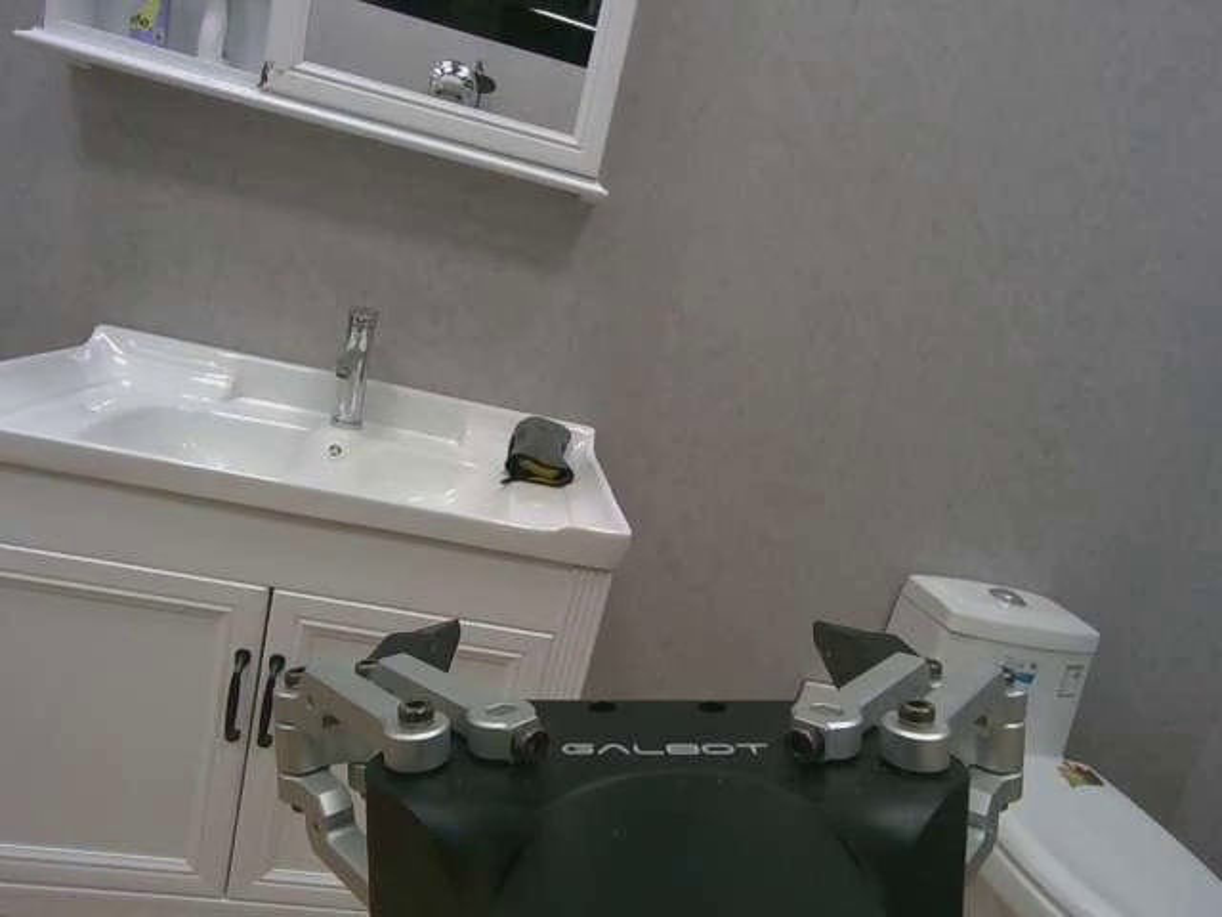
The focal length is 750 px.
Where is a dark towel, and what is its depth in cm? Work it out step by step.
Location: (539, 449)
Endpoints: (509, 448), (566, 453)
Apparent size = √((566 − 509)² + (453 − 448)²) = 57 px
Physical size ≈ 9.0 cm
Distance = focal length × physical size ÷ apparent size = 750 × 9.0 ÷ 57 = 118.4 cm
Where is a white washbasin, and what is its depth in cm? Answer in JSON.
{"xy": [193, 413], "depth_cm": 109.0}
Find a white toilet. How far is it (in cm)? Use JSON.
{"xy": [991, 629], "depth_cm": 128.8}
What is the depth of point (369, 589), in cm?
84.7
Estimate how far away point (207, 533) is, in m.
0.806
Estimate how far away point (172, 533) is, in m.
0.801
